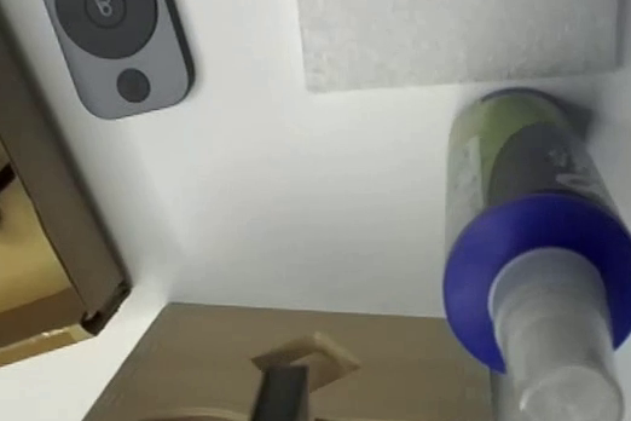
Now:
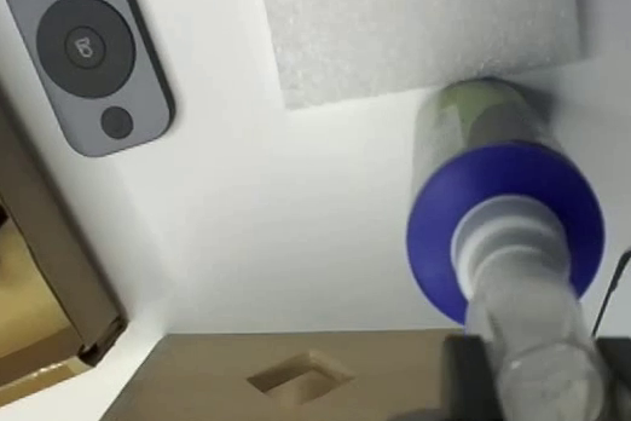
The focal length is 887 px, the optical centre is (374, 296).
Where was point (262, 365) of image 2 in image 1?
[266, 346]
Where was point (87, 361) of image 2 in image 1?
[89, 328]
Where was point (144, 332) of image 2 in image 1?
[148, 298]
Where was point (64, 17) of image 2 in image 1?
out of view
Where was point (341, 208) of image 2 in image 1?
[358, 190]
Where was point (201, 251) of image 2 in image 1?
[211, 221]
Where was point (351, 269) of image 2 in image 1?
[363, 252]
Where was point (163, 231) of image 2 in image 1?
[174, 199]
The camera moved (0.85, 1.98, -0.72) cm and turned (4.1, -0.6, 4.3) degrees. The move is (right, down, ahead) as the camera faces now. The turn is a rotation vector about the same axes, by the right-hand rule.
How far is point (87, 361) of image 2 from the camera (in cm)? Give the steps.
In image 1: (89, 328)
Lens distortion: small
Corrected for the turn = (89, 328) rotated by (-4.1, 0.6, -4.3) degrees = (103, 413)
Parallax in y = 413 - 361 = 52 px
Pixels from centre = 413 - 296 = 117 px
Depth = (focal length * move down - pixels from centre * move ahead) / parallax = (887 * 1.98 - 117 * (-0.72)) / 52 = (1756.26 - (-84.24)) / 52 = 1840.5 / 52 = 35.4 cm
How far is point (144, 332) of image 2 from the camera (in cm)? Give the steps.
In image 1: (148, 298)
Lens distortion: small
Corrected for the turn = (148, 298) rotated by (-4.1, 0.6, -4.3) degrees = (160, 378)
Parallax in y = 378 - 332 = 46 px
Pixels from centre = 378 - 296 = 82 px
Depth = (focal length * move down - pixels from centre * move ahead) / parallax = (887 * 1.98 - 82 * (-0.72)) / 46 = (1756.26 - (-59.04)) / 46 = 1815.3 / 46 = 39.5 cm
